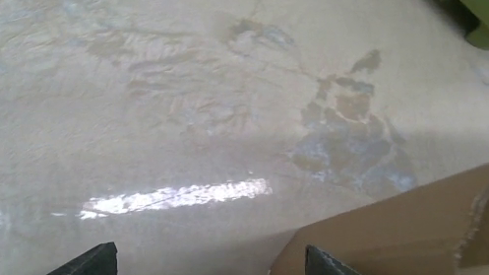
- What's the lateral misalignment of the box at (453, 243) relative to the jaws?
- right: 7.1 cm
